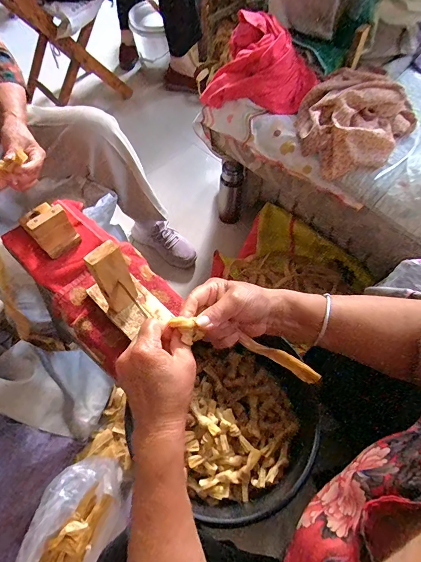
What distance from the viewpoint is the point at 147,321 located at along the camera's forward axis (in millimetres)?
351

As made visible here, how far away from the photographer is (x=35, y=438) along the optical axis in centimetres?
70.4

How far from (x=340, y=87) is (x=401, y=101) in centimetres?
13.2

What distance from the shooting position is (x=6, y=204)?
0.87 m

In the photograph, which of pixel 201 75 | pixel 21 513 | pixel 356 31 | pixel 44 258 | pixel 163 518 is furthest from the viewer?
pixel 201 75

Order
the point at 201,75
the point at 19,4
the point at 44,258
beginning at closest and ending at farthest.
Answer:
the point at 44,258
the point at 19,4
the point at 201,75

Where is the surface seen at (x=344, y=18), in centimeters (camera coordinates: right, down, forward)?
(31.6, -61.9, 78.8)

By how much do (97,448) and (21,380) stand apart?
0.846 ft

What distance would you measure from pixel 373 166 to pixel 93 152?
23.42 inches

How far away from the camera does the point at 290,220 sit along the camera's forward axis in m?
1.03

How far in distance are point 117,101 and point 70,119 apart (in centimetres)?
88.5

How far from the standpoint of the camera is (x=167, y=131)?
1485mm

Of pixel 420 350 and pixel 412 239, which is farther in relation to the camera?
pixel 412 239

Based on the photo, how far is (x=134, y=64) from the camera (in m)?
1.60

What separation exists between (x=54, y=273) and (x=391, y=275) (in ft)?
2.10

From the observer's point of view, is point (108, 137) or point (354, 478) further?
point (108, 137)

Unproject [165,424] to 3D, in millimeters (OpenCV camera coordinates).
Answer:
(-43, 136, 317)

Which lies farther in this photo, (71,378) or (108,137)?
(71,378)

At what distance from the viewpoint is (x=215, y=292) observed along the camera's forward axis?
0.39 metres

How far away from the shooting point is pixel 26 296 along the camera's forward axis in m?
0.84

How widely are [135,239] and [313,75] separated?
0.68m

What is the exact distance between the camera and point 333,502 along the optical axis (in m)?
0.32

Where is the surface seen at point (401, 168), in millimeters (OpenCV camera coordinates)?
(400, -234, 698)
